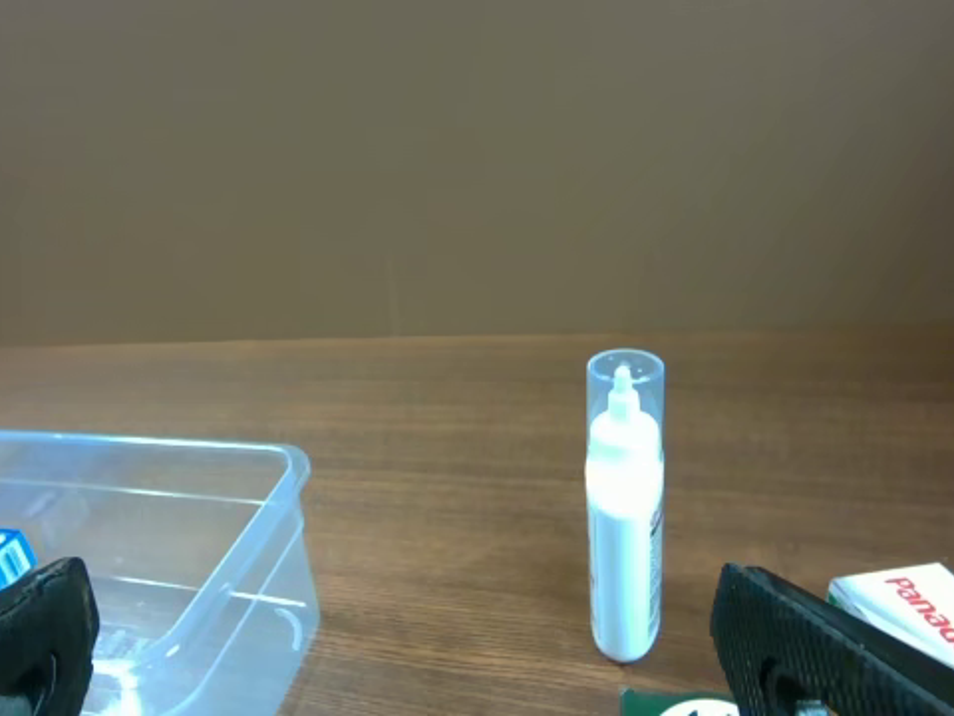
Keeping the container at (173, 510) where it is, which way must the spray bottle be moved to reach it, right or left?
left
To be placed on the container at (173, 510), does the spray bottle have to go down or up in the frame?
down
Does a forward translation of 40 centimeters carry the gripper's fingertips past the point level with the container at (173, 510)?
Yep.
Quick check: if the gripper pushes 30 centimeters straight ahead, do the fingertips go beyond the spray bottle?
Yep.
